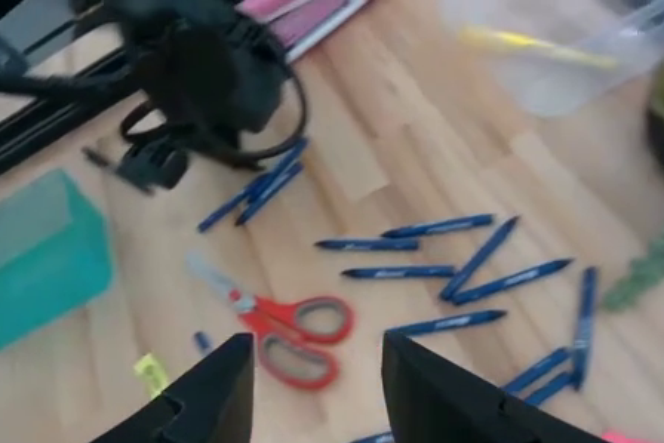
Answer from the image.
On the image's horizontal axis, does the yellow eraser at [148, 368] fall left or right of the scissors at [303, 365]? -> Left
Is it more than 20 cm in a straight line from the gripper's fingertips to the blue crayon at [475, 221]? Return a boolean. -> True
To reach the blue crayon at [475, 221] in this image, which way should the scissors at [303, 365] go vertically? -> Up
In the image, should the blue crayon at [475, 221] move up or down to reach the yellow eraser at [148, 368]? -> Down
